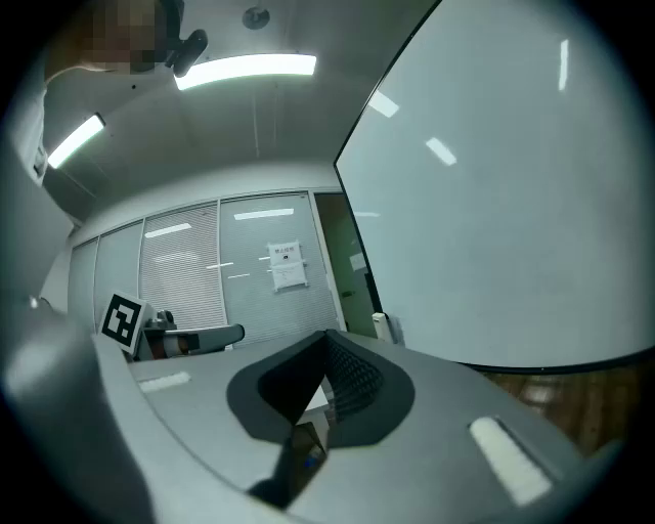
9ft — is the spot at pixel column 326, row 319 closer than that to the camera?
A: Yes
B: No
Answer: A: Yes
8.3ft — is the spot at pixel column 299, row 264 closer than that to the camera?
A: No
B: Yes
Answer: B: Yes
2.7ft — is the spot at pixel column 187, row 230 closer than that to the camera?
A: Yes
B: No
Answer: B: No
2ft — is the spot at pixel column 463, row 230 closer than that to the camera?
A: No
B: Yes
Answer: B: Yes
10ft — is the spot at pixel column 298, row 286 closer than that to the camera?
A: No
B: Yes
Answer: B: Yes
